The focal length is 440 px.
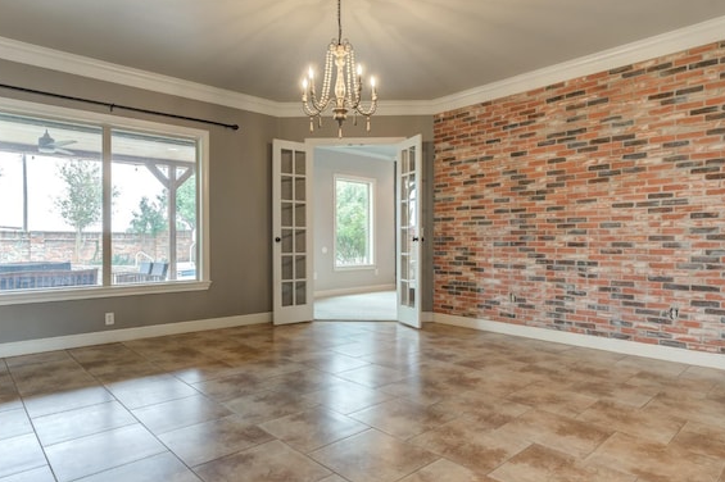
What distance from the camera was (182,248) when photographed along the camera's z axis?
5135 mm

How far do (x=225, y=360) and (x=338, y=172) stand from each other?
18.0 feet

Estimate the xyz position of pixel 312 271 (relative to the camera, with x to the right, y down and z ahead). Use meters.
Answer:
(-0.67, 0.40, 5.82)

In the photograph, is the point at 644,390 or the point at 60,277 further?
the point at 60,277

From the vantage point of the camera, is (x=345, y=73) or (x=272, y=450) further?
(x=345, y=73)

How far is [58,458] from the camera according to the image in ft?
6.94

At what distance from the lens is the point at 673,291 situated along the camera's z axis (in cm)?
393

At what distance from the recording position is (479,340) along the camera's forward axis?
15.5 feet

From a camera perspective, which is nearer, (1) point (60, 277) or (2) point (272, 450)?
(2) point (272, 450)

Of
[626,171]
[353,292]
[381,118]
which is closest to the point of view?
[626,171]

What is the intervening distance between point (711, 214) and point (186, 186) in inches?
205

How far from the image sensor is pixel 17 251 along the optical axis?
4.00 metres

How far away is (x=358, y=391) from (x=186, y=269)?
9.79 ft

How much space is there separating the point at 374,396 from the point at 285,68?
3.37 metres

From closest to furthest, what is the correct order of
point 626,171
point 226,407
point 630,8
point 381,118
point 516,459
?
point 516,459
point 226,407
point 630,8
point 626,171
point 381,118

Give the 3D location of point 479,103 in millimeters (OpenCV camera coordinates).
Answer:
(1404, -1664, 5339)

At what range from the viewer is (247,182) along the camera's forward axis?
5.55 m

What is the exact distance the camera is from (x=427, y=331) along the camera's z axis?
5.18 m

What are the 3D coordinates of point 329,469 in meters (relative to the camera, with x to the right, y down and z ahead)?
(-0.16, 1.08, 2.05)

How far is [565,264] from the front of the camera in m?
4.62

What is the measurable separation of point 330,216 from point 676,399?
6399mm

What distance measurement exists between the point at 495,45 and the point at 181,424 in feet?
13.3

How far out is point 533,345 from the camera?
14.8 ft
